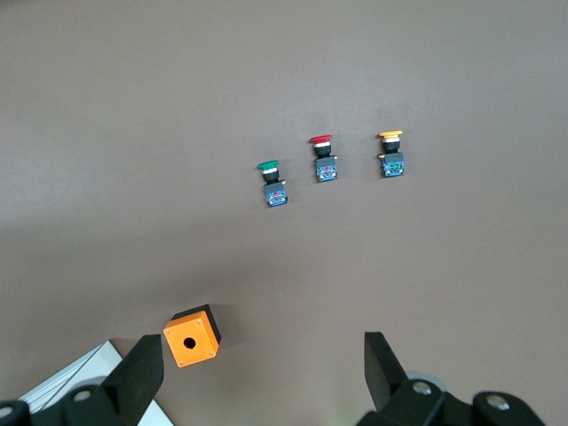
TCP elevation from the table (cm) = 47.6
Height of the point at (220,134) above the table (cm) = 0.0
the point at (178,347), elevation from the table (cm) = 6.3
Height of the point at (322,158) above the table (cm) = 1.8
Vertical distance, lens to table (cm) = 62.9
